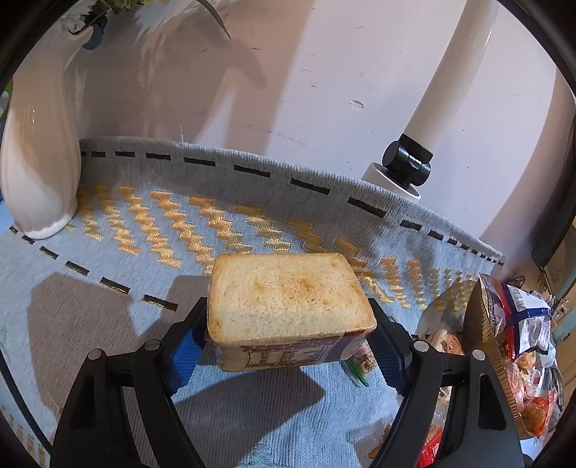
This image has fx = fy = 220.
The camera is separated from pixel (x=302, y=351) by 0.087 m.
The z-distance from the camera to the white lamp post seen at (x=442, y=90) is 0.092 m.
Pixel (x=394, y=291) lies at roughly 0.202 m from the camera.
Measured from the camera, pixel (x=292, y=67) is 0.153 m away.
